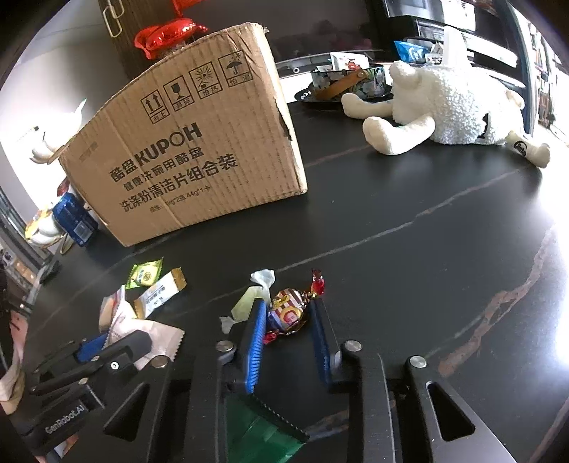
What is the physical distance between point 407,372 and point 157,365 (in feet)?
0.303

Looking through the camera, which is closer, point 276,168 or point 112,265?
point 276,168

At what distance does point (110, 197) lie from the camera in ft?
0.536

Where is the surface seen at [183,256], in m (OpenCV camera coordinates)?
(-0.098, 0.011, 0.189)

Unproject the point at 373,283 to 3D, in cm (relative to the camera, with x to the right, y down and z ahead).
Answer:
(5.3, 2.4, 12.9)

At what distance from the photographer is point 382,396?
5.0 centimetres

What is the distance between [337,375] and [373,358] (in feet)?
0.048

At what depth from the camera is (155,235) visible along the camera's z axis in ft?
0.695

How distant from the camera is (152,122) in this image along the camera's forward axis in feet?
0.396

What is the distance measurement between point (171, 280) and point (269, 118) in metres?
0.151

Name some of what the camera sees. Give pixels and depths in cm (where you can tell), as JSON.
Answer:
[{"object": "pale green wrapped candy", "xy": [249, 299]}, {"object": "round candy", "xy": [286, 313], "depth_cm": 11.7}, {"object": "dark green packet", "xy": [263, 424], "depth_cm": 8.5}, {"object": "white plush sheep", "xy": [445, 107], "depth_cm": 15.9}]

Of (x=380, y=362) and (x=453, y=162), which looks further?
(x=453, y=162)

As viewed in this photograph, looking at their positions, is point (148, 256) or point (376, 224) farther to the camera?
point (148, 256)

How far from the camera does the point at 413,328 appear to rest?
0.104 metres

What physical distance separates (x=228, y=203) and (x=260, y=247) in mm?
54

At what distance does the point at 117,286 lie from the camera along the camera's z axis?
0.635 ft

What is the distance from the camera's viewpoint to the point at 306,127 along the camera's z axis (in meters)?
0.299

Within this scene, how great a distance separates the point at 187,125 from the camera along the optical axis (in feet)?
0.422
